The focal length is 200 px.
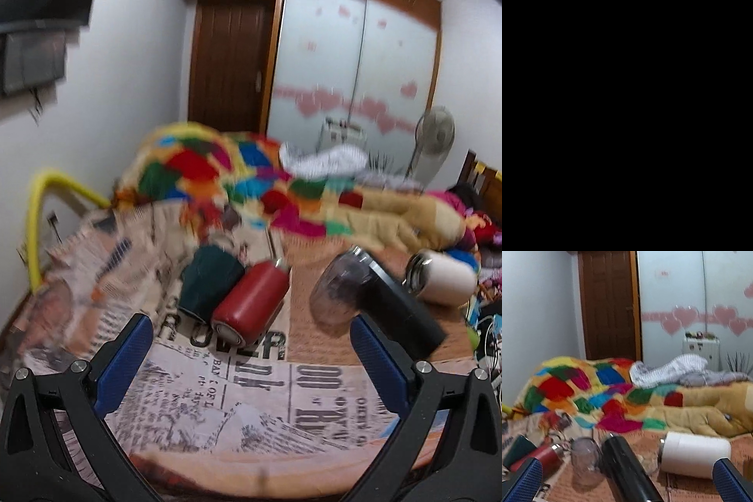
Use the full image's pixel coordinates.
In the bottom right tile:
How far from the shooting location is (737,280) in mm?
1796

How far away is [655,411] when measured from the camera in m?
0.79

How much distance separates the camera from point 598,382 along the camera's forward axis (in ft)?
3.58

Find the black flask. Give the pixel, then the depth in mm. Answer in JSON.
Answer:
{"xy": [630, 477], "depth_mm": 311}

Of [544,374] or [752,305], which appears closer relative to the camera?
[544,374]

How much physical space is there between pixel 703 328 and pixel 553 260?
202.5 centimetres

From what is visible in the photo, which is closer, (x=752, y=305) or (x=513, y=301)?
(x=513, y=301)

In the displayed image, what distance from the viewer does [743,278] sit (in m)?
1.76

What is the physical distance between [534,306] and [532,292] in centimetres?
16.4

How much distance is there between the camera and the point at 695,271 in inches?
74.35

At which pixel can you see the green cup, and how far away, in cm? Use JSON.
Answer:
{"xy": [520, 449], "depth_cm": 39.7}

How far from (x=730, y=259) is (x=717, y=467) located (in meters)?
2.37

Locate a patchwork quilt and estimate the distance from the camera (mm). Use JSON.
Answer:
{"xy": [619, 397], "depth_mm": 900}

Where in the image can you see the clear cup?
(584,461)

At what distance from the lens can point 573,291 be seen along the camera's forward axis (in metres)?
2.82

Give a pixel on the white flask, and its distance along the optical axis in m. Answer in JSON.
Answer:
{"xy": [694, 454], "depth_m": 0.334}

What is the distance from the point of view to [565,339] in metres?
2.69

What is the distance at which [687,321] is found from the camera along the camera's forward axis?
6.828 ft

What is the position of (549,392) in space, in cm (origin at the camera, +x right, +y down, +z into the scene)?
(-34.6, 6.6, 85.0)

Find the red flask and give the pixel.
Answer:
[542, 456]

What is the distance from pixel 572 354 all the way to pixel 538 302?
3.322 ft

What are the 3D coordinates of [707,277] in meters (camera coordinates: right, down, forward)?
(0.847, -1.091, 1.873)

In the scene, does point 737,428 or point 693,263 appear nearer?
point 737,428
